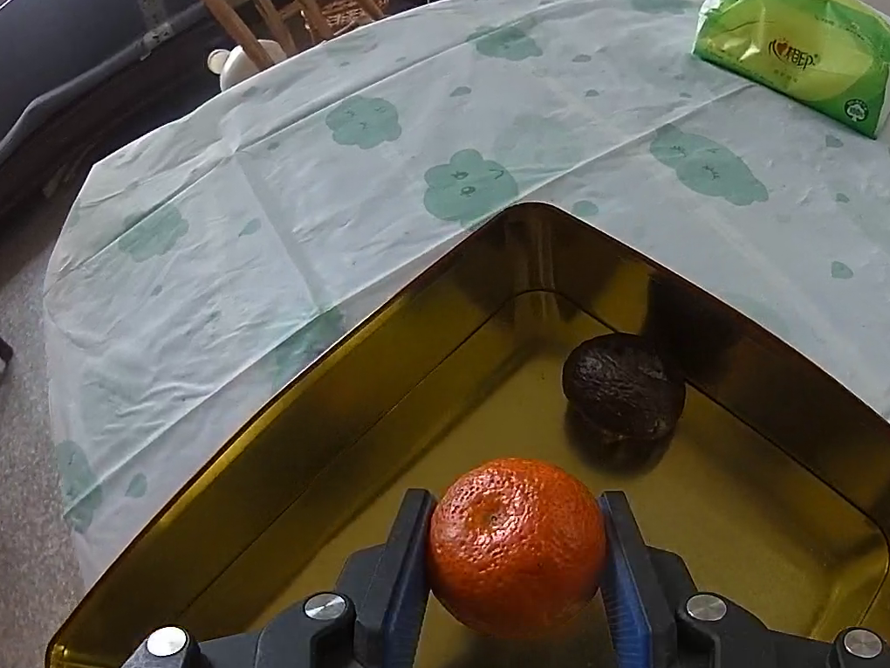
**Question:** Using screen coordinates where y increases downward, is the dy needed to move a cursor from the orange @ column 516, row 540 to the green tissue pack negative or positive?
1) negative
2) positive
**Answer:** 1

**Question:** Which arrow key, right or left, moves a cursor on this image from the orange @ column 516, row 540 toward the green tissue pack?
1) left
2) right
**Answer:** 2

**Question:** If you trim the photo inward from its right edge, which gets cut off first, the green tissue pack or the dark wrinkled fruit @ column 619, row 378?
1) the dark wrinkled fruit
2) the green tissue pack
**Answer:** 2

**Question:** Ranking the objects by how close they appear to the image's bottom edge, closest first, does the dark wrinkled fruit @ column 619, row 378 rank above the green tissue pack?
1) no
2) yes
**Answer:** 2

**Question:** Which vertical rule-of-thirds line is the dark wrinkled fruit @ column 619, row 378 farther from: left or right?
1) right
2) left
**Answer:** 2

